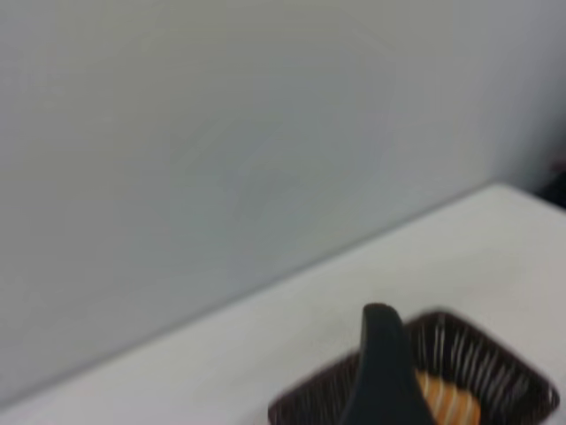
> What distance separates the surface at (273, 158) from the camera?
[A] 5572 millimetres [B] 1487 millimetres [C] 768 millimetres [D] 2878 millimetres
C
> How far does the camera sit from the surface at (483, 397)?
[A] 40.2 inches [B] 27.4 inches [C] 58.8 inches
B
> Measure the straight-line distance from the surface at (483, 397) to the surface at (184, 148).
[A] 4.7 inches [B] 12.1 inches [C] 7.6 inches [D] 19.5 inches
D
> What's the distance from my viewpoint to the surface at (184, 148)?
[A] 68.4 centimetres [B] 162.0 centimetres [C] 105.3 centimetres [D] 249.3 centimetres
A
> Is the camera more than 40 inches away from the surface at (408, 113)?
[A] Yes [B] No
B
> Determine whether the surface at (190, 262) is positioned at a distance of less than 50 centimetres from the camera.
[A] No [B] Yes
A
